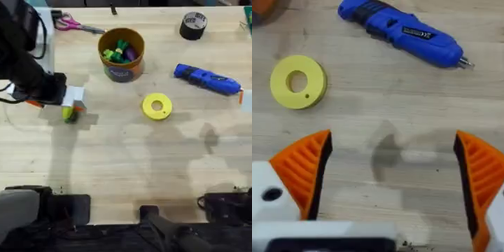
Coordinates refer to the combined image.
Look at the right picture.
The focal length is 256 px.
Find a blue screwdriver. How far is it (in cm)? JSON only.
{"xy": [400, 32], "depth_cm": 37.7}
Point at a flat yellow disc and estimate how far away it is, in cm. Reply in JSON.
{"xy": [297, 81], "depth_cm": 42.4}
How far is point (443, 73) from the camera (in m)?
0.408
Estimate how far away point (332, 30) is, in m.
0.427
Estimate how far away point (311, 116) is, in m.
0.420
